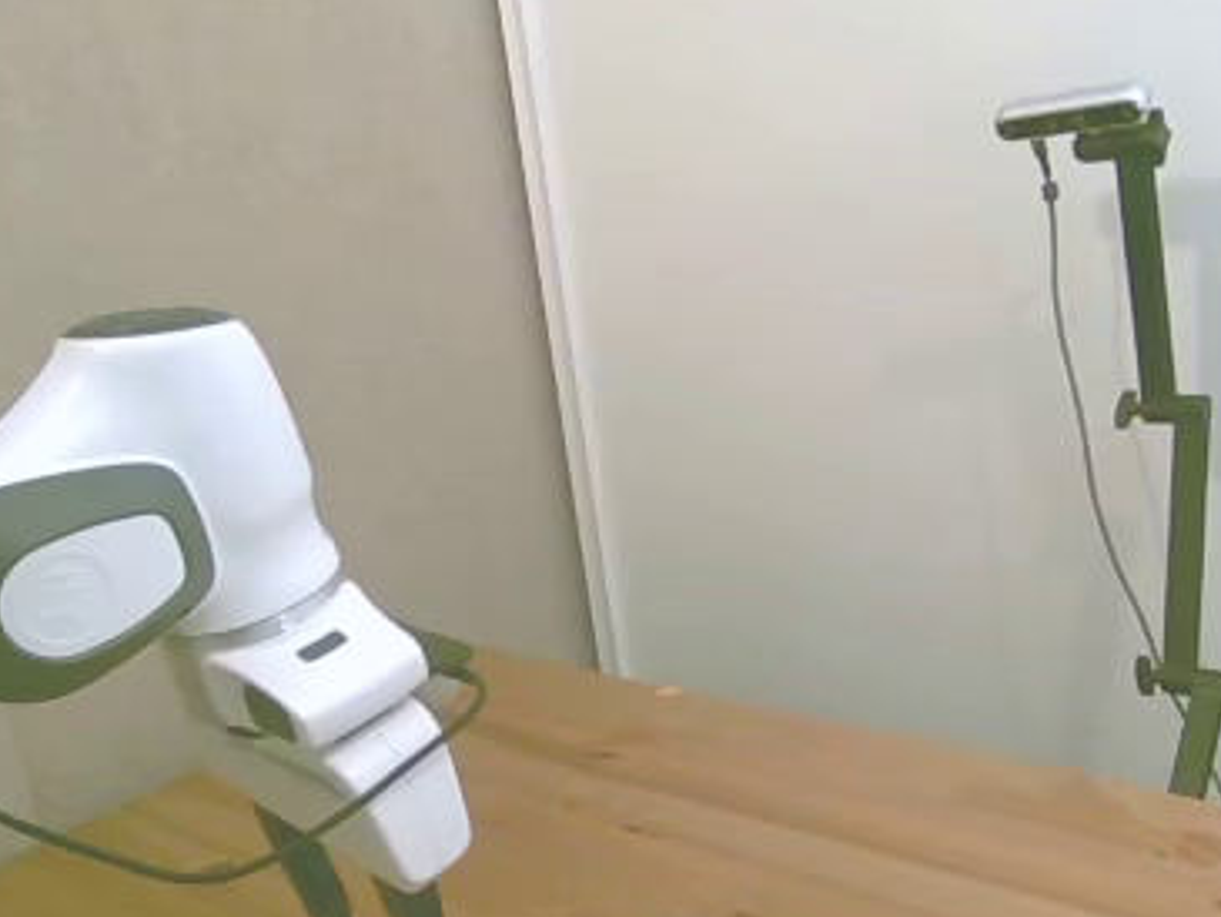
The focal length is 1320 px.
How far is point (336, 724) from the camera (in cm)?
54.5
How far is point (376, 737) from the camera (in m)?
0.558
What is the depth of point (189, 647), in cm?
57.0
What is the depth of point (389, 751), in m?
0.558
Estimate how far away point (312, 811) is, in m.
0.616
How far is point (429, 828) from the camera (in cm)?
57.0
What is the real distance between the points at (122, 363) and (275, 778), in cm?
22.0
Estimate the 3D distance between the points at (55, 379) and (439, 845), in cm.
25.1
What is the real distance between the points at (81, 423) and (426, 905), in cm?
27.7
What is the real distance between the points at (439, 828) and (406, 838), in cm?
1.7
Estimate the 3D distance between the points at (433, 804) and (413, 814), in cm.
1.0
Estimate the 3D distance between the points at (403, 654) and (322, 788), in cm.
8.1
